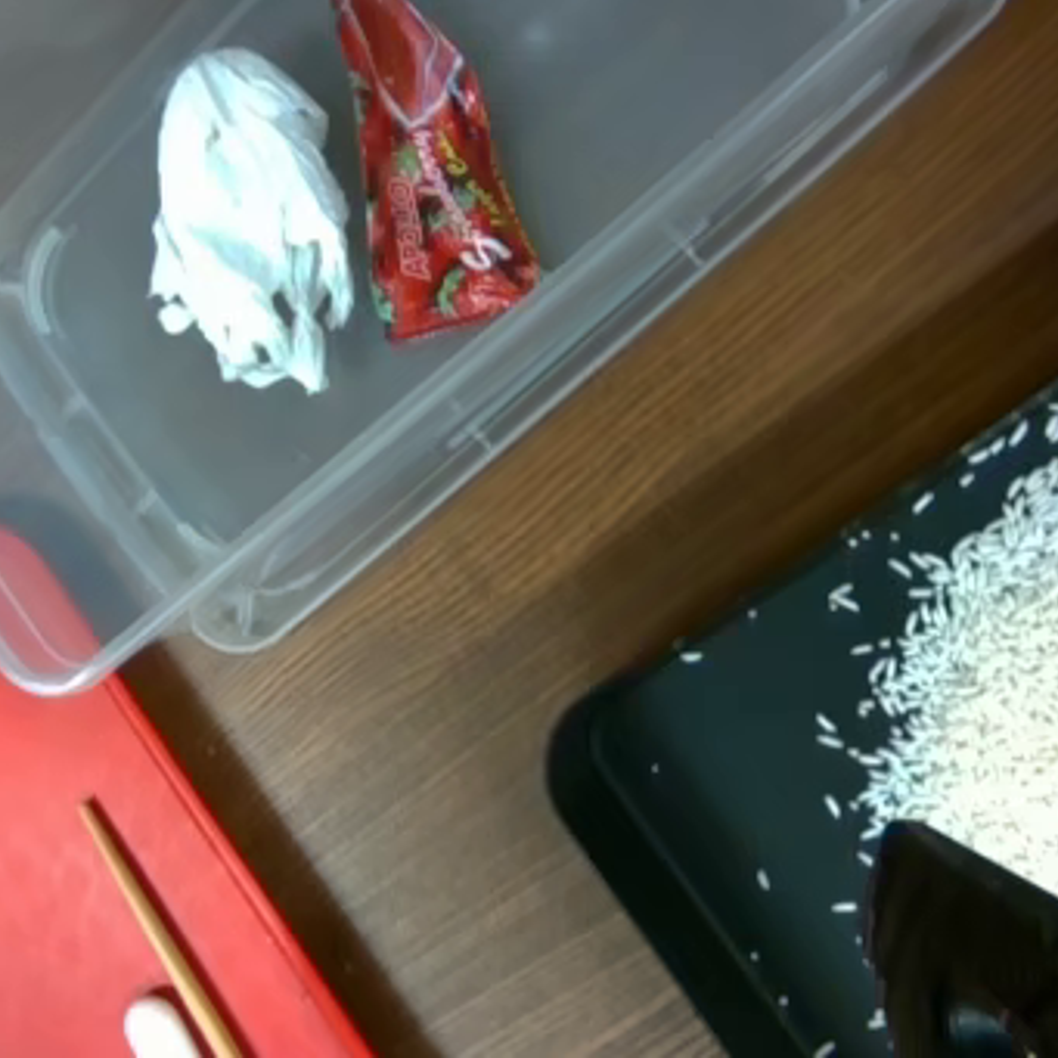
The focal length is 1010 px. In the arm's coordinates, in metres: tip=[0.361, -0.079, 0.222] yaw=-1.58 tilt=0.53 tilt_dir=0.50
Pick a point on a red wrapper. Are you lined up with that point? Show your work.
Red wrapper: at (457, 271)
Where the gripper would land: (588, 627)
Error right in the image ≈ -0.036 m
Error up in the image ≈ 0.108 m
Image right, in the arm's axes = (cos(yaw), sin(yaw)) = (cos(-1.58), sin(-1.58)) = (-0.009, -1.000)
Image up, in the arm's axes = (-sin(yaw), cos(yaw)) = (1.000, -0.009)
Move = error right · image right + error up · image up = -0.036 · (-0.009, -1.000) + 0.108 · (1.000, -0.009) = (0.108, 0.035) m
Target = tip + move = (0.361, -0.079) + (0.108, 0.035) = (0.469, -0.044) m
Distance to move = √(0.108² + 0.035²) = 0.114 m
Lined up (within 0.02 m)? 0.114 ≥ 0.02, so no
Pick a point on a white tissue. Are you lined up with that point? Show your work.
White tissue: at (255, 209)
Where the gripper would land: (588, 627)
Error right in the image ≈ -0.100 m
Error up in the image ≈ 0.130 m
Image right, in the arm's axes = (cos(yaw), sin(yaw)) = (cos(-1.58), sin(-1.58)) = (-0.009, -1.000)
Image up, in the arm's axes = (-sin(yaw), cos(yaw)) = (1.000, -0.009)
Move = error right · image right + error up · image up = -0.100 · (-0.009, -1.000) + 0.130 · (1.000, -0.009) = (0.131, 0.099) m
Target = tip + move = (0.361, -0.079) + (0.131, 0.099) = (0.492, 0.020) m
Distance to move = √(0.131² + 0.099²) = 0.164 m
Lined up (within 0.02 m)? 0.164 ≥ 0.02, so no
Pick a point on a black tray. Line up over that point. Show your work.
Black tray: at (690, 767)
Where the gripper would land: (588, 627)
Error right in the image ≈ 0.030 m
Error up in the image ≈ -0.042 m
Image right, in the arm's axes = (cos(yaw), sin(yaw)) = (cos(-1.58), sin(-1.58)) = (-0.009, -1.000)
Image up, in the arm's axes = (-sin(yaw), cos(yaw)) = (1.000, -0.009)
Move = error right · image right + error up · image up = 0.030 · (-0.009, -1.000) + (-0.042) · (1.000, -0.009) = (-0.042, -0.030) m
Target = tip + move = (0.361, -0.079) + (-0.042, -0.030) = (0.319, -0.109) m
Distance to move = √((-0.042)² + (-0.030)²) = 0.052 m
Lined up to begin with (within 0.02 m)? 0.052 ≥ 0.02, so no
